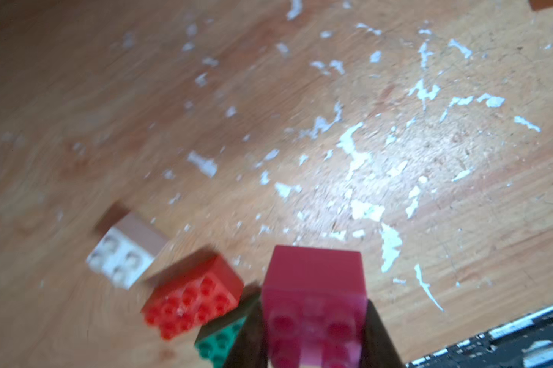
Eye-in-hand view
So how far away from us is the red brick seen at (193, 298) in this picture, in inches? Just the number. 6.8
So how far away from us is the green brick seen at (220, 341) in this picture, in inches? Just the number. 7.4
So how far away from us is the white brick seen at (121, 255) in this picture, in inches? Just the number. 6.4
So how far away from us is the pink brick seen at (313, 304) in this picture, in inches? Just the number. 3.2
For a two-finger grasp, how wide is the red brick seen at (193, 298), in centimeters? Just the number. 3.6
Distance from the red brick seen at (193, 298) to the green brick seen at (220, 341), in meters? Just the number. 0.042
